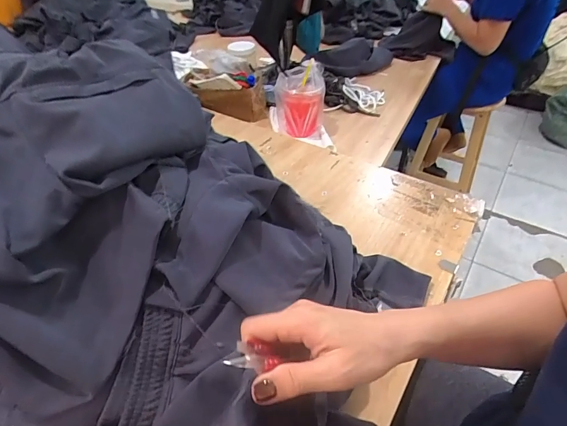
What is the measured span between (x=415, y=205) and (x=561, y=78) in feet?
6.737

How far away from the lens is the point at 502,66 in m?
1.236

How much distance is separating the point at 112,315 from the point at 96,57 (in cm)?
29.2

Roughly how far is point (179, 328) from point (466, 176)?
1.569m

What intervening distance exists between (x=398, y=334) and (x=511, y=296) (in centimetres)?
14.4

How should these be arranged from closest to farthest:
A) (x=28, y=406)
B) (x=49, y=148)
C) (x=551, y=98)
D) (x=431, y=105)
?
1. (x=28, y=406)
2. (x=49, y=148)
3. (x=431, y=105)
4. (x=551, y=98)

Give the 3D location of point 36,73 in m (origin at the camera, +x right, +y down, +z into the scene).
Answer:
(-0.256, -0.144, 0.378)

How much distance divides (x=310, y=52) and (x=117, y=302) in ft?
3.484

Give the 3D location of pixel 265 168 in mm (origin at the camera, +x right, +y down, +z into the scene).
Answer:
(-23, -58, 475)

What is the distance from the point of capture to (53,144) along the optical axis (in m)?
0.363

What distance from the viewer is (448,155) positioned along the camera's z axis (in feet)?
6.062

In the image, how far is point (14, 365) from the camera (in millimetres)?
311

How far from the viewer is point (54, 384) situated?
1.038 ft

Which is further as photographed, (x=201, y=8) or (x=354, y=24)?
(x=201, y=8)

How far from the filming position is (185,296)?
1.171ft

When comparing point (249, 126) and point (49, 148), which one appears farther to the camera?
point (249, 126)

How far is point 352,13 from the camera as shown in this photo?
1402mm

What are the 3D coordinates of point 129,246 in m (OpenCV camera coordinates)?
(-0.157, 0.034, 0.371)

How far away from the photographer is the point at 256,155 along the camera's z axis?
1.579ft

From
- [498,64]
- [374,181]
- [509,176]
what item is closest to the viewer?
[374,181]

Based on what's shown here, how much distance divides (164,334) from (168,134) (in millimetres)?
223

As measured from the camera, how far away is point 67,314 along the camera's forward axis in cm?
33.8

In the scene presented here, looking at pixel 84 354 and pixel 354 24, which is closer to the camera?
pixel 84 354
